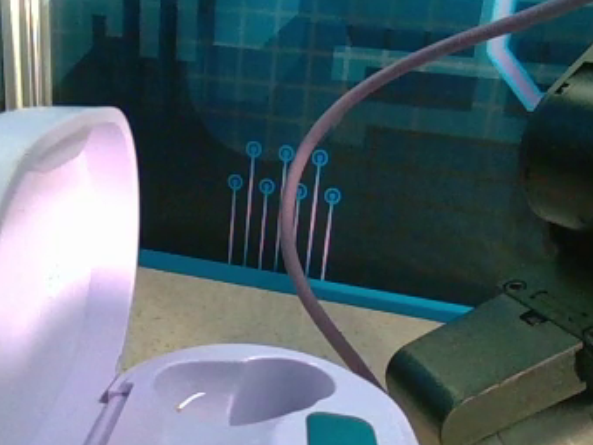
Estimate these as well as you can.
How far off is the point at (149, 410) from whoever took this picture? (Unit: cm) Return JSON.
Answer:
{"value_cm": 8.1}
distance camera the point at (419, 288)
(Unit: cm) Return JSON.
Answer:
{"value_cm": 74.4}
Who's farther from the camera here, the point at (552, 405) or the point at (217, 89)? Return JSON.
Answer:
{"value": "point at (217, 89)"}
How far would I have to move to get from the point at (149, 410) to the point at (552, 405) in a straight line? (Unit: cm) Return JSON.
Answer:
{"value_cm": 15.9}
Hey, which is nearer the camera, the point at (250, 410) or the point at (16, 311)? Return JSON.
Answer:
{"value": "point at (16, 311)"}
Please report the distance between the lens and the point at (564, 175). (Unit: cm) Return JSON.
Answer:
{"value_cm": 22.0}
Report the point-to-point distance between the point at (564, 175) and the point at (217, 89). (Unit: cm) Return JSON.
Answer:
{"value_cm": 56.3}
